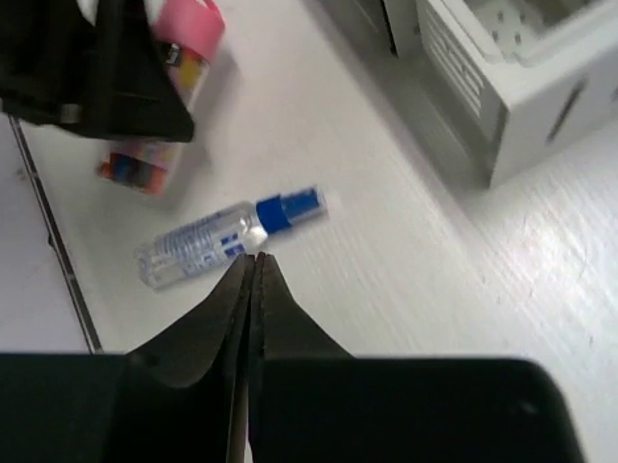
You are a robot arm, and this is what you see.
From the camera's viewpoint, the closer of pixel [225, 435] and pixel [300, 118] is pixel [225, 435].
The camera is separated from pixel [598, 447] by 27.7 cm.
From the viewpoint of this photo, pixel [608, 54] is 18.8 cm away.
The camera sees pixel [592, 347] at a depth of 28.5 cm.
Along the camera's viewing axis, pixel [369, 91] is 34.3 cm out.
